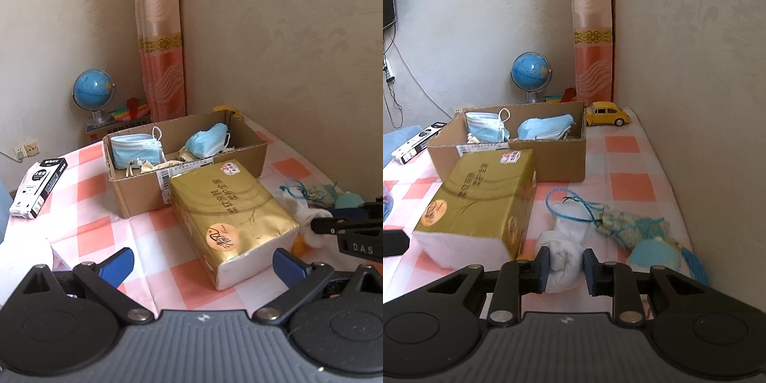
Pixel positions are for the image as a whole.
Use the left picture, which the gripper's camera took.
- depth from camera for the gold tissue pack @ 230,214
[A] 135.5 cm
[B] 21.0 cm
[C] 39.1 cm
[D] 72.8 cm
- [B] 21.0 cm
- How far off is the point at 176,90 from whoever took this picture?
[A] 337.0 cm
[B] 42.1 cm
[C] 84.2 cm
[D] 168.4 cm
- [C] 84.2 cm
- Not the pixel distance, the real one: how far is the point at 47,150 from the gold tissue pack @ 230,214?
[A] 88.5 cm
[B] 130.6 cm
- [B] 130.6 cm
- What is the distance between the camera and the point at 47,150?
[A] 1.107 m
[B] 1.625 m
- [A] 1.107 m
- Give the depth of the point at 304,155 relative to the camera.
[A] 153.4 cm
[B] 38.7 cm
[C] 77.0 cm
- [B] 38.7 cm
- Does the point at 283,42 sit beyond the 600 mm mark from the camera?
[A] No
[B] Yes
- [A] No
